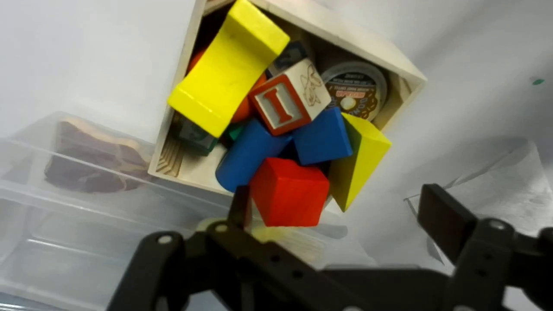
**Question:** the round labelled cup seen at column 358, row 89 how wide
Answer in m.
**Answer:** About 0.033 meters, judging by the image.

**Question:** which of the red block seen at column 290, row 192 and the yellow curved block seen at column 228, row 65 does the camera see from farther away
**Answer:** I'd go with the red block.

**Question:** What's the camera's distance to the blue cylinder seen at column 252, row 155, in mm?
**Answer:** The camera is 204 millimeters from the blue cylinder seen at column 252, row 155.

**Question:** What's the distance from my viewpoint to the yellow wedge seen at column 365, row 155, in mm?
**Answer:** 183 millimeters or so.

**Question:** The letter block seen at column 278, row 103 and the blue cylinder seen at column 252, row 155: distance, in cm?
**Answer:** The distance is about 4.4 centimeters.

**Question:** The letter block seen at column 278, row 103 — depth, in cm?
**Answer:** The letter block seen at column 278, row 103 sits about 17.5 centimeters away.

